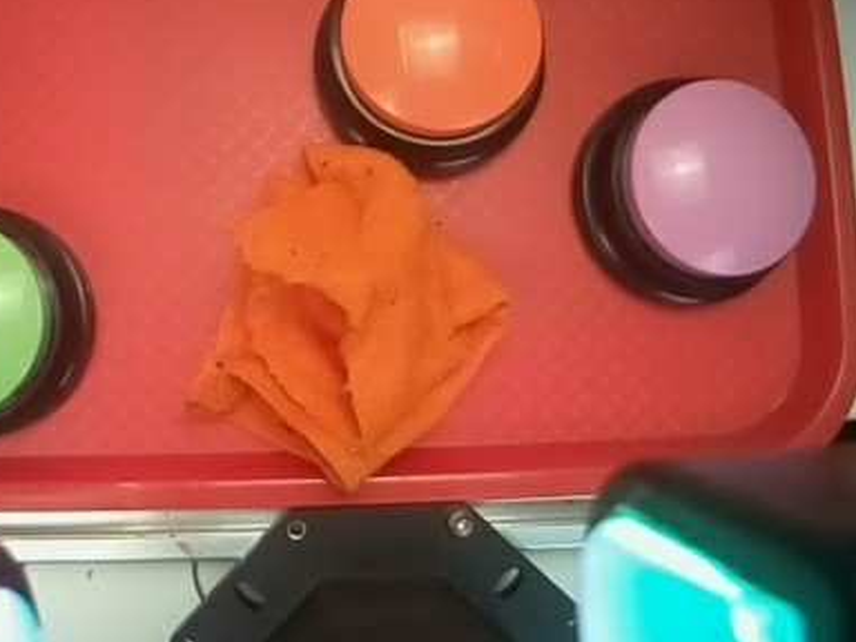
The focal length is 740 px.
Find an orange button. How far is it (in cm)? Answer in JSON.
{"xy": [440, 39], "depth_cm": 24.9}
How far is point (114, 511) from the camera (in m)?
0.273
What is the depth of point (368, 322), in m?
0.231
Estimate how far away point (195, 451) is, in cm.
27.8
